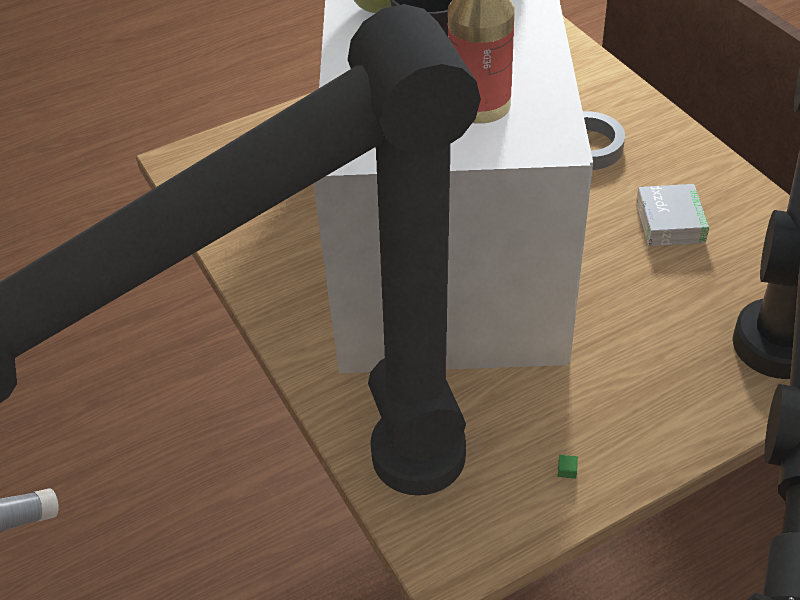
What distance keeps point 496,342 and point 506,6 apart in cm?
39.2

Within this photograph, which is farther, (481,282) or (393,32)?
(481,282)

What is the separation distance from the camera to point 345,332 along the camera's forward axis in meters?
1.21

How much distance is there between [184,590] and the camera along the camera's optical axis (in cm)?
178.1

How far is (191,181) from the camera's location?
0.83 m

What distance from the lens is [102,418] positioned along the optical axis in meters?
2.04

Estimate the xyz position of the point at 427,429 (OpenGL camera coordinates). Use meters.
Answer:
(0.028, -0.130, -1.072)

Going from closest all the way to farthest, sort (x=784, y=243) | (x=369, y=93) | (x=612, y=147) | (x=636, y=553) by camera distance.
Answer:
1. (x=369, y=93)
2. (x=784, y=243)
3. (x=612, y=147)
4. (x=636, y=553)

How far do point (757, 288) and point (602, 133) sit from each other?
35.2cm

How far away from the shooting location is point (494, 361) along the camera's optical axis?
125.3 centimetres

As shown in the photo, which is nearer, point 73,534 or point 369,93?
point 369,93

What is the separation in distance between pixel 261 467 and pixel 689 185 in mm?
943

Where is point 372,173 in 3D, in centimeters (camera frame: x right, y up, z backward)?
(-2.7, 12.4, -104.3)

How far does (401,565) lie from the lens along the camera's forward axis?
1.09 metres

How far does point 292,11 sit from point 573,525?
7.227 ft

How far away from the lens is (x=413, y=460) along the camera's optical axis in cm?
113.2

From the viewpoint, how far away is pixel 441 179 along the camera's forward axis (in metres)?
0.86

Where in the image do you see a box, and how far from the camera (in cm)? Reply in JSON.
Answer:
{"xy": [672, 215], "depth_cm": 138.5}
